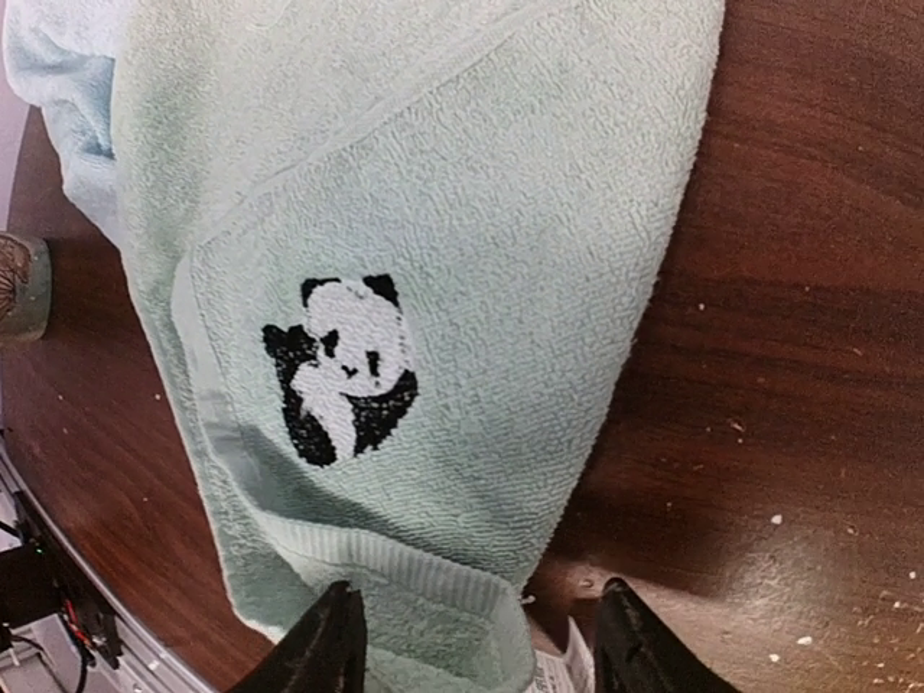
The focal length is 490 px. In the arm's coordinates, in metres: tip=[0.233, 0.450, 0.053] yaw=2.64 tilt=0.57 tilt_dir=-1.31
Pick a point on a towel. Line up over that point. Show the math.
Towel: pixel (399, 210)
Going straight down, the gripper lands at: (518, 557)
Gap right in the image ≈ -0.031 m
Gap up in the image ≈ 0.089 m
Image right, in the arm's axes = (cos(yaw), sin(yaw)) = (cos(2.64), sin(2.64)) = (-0.877, 0.481)
Image up, in the arm's axes = (-sin(yaw), cos(yaw)) = (-0.481, -0.877)
Move = gap right × image right + gap up × image up = -0.031 × (-0.877, 0.481) + 0.089 × (-0.481, -0.877) = (-0.016, -0.093) m
Target = tip + move = (0.233, 0.450) + (-0.016, -0.093) = (0.217, 0.357) m
Length of the move = √((-0.016)² + (-0.093)²) = 0.094 m
Lined up already (within 0.02 m)? 0.094 ≥ 0.02, so no
